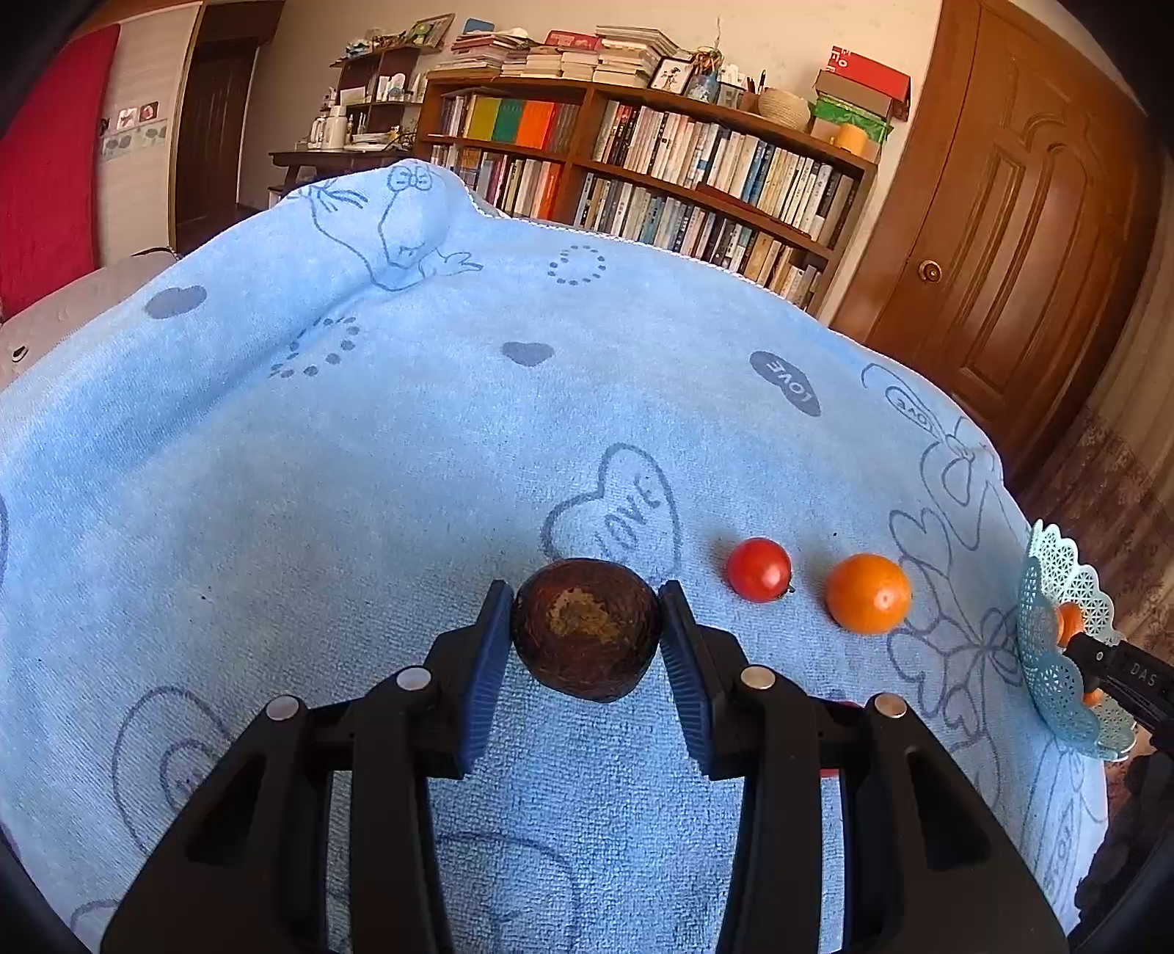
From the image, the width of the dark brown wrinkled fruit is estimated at 4 centimeters.
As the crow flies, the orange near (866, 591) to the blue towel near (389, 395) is 23 centimeters.
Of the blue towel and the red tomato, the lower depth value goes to the red tomato.
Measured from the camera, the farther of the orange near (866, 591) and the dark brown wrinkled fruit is the orange.
